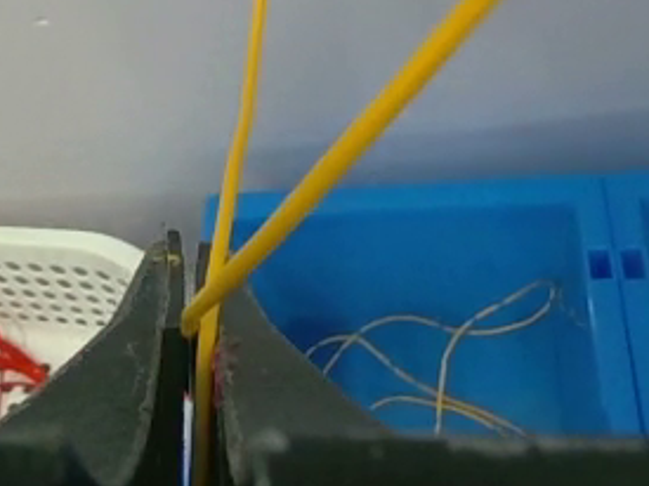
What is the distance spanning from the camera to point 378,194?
36.6cm

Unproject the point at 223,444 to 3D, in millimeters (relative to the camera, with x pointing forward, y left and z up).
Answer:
(75, 8, -16)

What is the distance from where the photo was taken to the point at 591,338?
33.6 cm

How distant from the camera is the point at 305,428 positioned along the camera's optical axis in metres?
0.081

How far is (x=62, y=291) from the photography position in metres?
0.440

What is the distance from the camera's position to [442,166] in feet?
1.376

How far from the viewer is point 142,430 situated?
78 millimetres

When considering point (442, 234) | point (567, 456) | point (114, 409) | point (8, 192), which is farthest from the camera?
point (8, 192)

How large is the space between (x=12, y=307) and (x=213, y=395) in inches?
15.86

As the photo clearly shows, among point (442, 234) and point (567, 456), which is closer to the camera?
point (567, 456)

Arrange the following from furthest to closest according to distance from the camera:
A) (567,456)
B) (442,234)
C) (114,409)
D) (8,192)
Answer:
(8,192), (442,234), (114,409), (567,456)

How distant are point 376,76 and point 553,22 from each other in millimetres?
67

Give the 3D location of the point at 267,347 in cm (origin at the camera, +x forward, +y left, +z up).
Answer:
(10.1, 0.6, -1.1)

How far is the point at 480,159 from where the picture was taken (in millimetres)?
417

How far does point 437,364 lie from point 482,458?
414 mm

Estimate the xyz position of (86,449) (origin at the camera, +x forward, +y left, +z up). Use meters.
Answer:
(0.073, 0.019, -0.016)

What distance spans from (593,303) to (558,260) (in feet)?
0.187

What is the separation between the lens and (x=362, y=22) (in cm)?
32.8

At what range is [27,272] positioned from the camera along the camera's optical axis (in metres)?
0.429

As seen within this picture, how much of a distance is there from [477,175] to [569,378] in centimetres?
9.5

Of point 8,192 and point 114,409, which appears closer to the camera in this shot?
point 114,409

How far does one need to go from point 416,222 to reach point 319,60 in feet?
0.245
